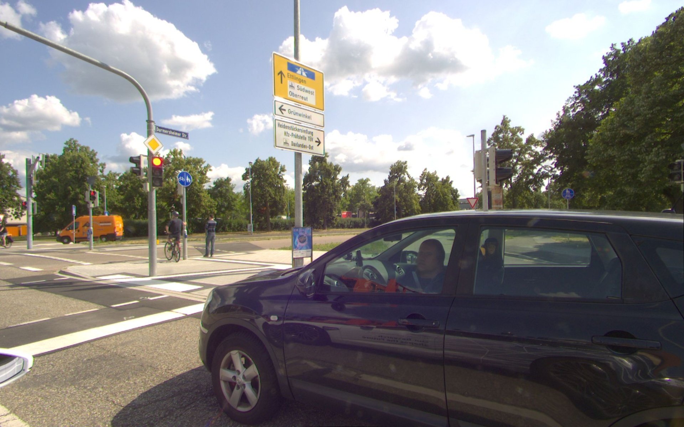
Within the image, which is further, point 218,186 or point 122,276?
point 218,186

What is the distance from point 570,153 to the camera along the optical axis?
30.6 meters

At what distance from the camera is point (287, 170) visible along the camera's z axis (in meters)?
47.0

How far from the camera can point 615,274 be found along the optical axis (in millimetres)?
2431

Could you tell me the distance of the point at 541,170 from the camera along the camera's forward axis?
3468 cm

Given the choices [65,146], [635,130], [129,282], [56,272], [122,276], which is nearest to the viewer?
[129,282]

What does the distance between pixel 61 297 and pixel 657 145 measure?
76.9ft

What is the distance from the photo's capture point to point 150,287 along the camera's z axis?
8.17 metres

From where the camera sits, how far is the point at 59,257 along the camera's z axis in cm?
1461

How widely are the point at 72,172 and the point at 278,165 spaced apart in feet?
91.4

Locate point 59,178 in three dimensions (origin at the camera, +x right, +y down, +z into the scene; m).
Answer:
(-43.40, -6.08, 53.66)

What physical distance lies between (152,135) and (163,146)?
399 mm

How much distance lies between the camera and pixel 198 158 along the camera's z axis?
42705 millimetres

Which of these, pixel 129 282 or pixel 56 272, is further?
pixel 56 272

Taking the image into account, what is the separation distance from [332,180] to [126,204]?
33.6 metres

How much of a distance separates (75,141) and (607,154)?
59999 millimetres

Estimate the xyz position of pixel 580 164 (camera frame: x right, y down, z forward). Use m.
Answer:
(20.61, -4.60, 30.29)

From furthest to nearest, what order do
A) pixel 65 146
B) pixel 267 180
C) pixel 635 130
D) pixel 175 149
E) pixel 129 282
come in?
pixel 65 146, pixel 267 180, pixel 175 149, pixel 635 130, pixel 129 282

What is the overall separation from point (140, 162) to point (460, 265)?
9.36m

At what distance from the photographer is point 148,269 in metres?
11.0

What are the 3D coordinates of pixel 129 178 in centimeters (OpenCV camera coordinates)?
(-3427, -645, 5634)

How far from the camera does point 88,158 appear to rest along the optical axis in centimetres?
4864

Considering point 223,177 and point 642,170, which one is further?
point 223,177
